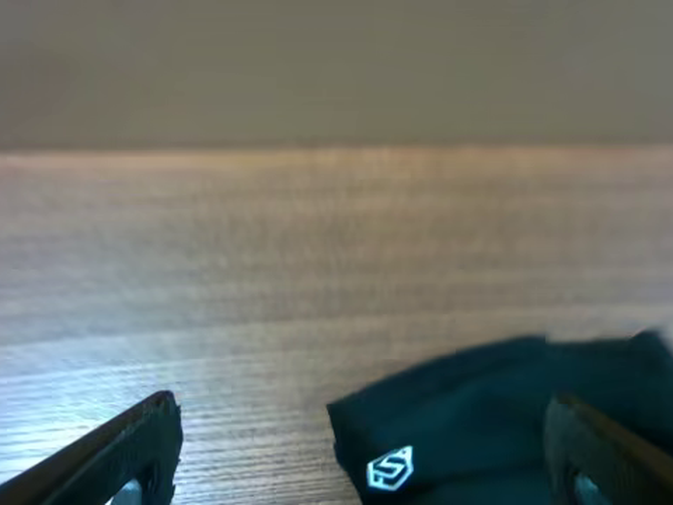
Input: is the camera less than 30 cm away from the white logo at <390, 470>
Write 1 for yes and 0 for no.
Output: 1
